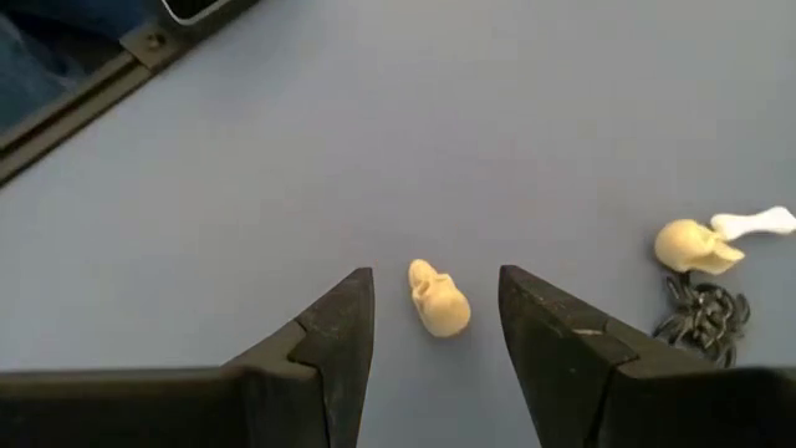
Ignore everything else; how wide is the cream skull? 0.5 inches
How distant is the white bone at (756, 224) from the cream skull at (438, 299)? 4.4 inches
Tell me the distance from the viewpoint to the cream skull. 4.6 inches
